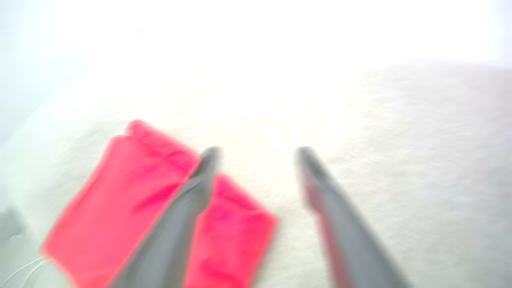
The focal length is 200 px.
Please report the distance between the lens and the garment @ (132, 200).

19.4 cm

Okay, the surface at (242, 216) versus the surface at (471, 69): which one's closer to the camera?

The surface at (242, 216)

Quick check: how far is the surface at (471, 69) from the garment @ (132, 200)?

45.1 cm

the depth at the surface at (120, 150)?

23.0 cm

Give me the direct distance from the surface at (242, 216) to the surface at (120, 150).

17.2 cm

